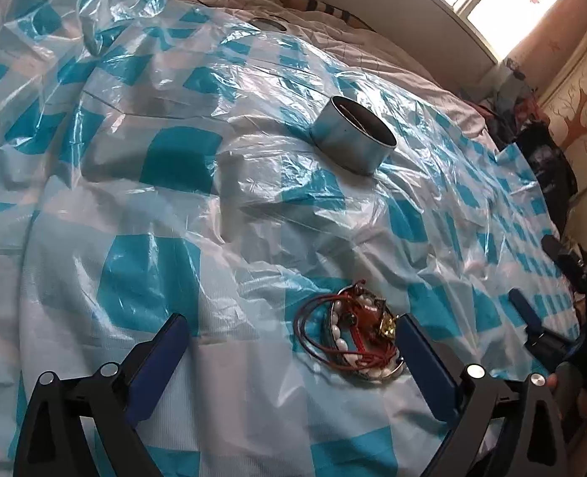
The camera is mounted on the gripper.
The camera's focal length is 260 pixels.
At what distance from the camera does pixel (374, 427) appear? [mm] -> 118mm.
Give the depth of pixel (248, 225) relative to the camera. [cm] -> 17.7cm.
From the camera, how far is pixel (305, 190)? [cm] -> 20.8cm.
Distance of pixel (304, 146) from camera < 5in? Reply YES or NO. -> NO.
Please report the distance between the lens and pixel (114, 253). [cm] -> 11.7cm.
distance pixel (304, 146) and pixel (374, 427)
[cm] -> 25.0cm.
